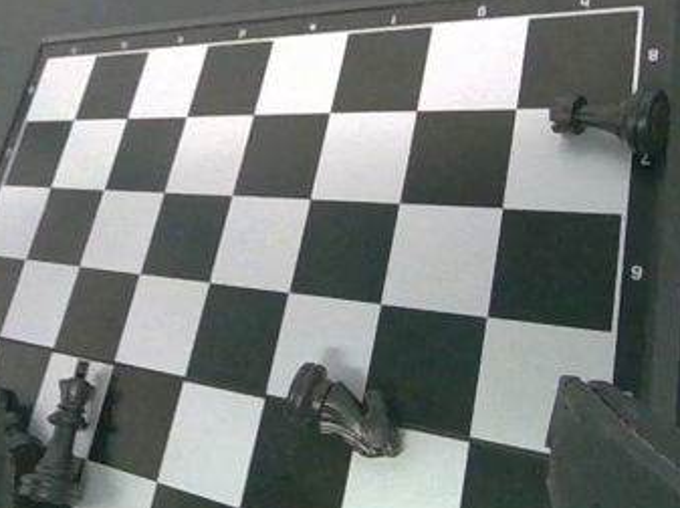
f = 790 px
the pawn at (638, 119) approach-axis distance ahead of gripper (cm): 11
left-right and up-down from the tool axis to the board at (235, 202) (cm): left: 1, down: 6
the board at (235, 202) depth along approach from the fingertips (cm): 17
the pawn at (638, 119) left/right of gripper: right
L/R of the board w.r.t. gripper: left
